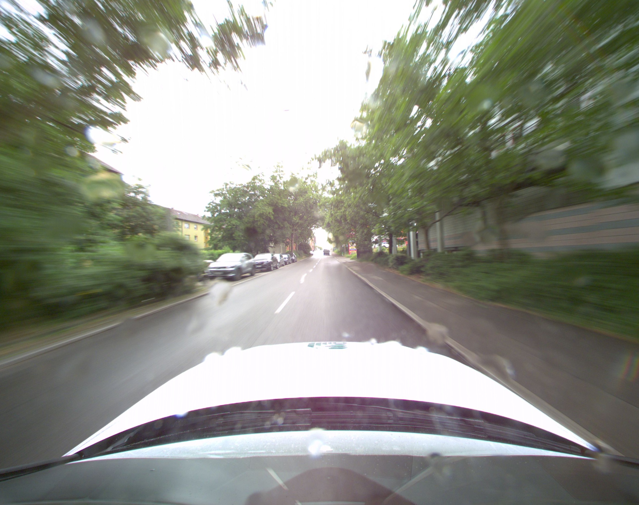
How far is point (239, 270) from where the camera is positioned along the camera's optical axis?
14.8 metres

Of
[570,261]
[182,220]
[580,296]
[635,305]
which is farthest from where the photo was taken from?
[182,220]

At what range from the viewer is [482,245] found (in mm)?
15070

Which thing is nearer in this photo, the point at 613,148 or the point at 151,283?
the point at 613,148

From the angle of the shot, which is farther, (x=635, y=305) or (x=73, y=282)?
(x=73, y=282)

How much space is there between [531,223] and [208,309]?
48.9 ft

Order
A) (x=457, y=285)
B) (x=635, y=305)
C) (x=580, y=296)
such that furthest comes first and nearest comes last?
(x=457, y=285)
(x=580, y=296)
(x=635, y=305)

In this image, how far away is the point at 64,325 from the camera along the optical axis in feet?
15.4

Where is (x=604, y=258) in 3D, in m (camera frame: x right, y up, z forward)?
(5.23, -0.13, 4.45)

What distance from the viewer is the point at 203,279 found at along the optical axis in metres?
11.8

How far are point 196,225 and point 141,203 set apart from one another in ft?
119

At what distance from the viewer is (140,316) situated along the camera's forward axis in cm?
589

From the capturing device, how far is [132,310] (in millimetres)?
6137

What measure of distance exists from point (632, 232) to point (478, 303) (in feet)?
22.6

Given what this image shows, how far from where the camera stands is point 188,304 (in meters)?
7.45

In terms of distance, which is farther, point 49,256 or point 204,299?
point 204,299

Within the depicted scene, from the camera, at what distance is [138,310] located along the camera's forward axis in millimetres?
6225

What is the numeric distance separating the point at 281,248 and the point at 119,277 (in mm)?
54988

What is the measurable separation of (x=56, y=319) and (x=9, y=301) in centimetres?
126

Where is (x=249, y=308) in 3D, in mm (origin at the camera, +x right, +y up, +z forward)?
(-2103, -1597, 6753)

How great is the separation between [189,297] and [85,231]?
349cm

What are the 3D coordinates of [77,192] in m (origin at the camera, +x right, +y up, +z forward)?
(-5.49, 1.29, 5.34)

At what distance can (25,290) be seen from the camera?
13.3 ft
